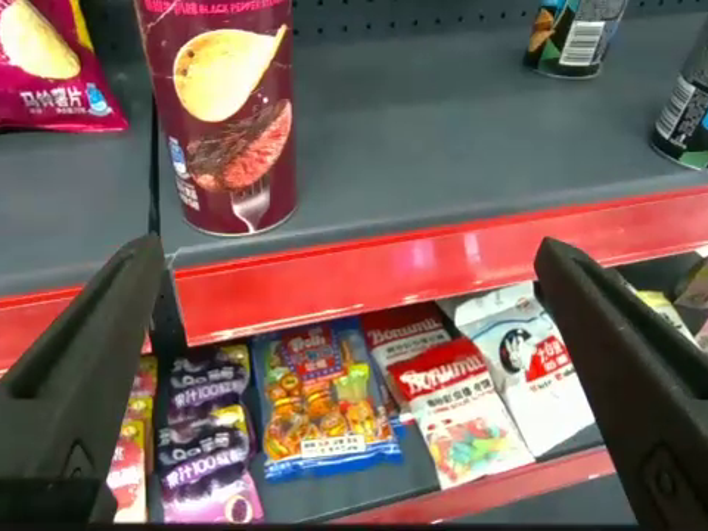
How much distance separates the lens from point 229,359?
63.7cm

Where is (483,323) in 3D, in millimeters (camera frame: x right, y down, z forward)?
(176, 81, 685)

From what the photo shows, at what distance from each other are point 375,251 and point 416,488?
0.416 meters

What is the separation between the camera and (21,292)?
0.695 ft

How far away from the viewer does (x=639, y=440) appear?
0.292ft

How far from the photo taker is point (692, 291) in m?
0.766

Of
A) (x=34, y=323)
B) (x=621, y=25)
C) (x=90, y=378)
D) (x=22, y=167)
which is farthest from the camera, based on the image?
(x=621, y=25)

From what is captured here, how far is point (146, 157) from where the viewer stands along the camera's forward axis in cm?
30.9

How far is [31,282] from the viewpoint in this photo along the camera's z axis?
214mm

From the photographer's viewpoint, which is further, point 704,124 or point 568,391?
point 568,391

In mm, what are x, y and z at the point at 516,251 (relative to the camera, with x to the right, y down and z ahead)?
(89, -8, 277)

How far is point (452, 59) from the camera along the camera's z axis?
0.453m

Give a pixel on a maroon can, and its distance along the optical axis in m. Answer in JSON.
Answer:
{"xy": [221, 111], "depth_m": 0.203}

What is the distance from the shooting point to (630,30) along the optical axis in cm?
53.2

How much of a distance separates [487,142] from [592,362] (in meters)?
0.254

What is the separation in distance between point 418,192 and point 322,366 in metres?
0.395

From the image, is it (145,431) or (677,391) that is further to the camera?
(145,431)

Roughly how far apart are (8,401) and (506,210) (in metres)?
0.250
